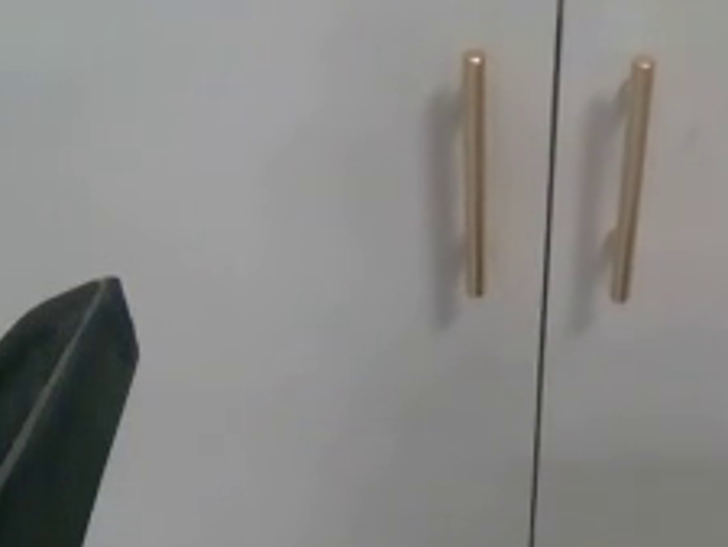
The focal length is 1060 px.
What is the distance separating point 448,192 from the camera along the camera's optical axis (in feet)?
1.87

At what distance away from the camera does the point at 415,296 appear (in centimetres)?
61.7

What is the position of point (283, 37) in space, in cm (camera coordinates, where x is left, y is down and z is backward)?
(3.8, -11.4, -52.6)

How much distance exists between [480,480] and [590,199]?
9.61 inches

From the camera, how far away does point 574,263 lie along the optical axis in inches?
23.22

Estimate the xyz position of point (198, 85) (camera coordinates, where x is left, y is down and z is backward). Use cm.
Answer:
(8.3, -9.4, -55.0)

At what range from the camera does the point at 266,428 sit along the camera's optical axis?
27.78 inches

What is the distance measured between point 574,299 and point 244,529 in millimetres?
328

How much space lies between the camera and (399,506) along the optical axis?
2.435 feet

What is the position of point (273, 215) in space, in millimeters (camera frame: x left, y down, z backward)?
(49, -31, -594)

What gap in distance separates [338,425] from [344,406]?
0.02 meters

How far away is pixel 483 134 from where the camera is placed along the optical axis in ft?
1.68

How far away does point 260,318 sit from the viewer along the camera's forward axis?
0.65 metres

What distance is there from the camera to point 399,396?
26.52 inches

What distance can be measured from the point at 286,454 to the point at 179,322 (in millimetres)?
130

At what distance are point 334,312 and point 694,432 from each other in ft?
0.81

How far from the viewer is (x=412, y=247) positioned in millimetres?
596
